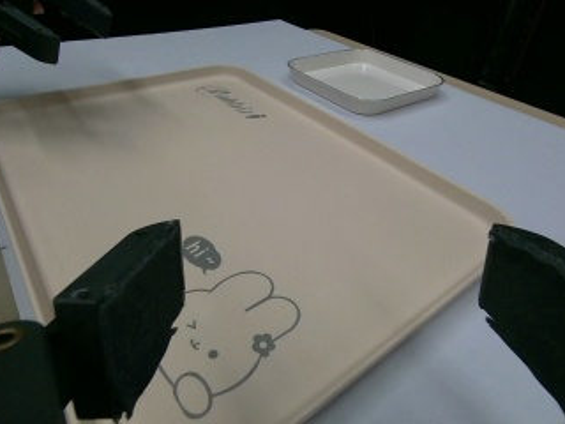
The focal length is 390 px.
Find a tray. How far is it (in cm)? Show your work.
Pixel: (361, 78)
Opposite edges: (295, 82), (442, 82)
Size in pixels = 442 - 295 = 147 px
Actual size ≈ 17.8 cm
Distance = focal length * actual size / size in pixels = 390 * 17.8 / 147 = 47.2 cm
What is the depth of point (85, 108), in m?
0.371
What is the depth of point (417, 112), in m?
0.420
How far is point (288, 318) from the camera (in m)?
0.197
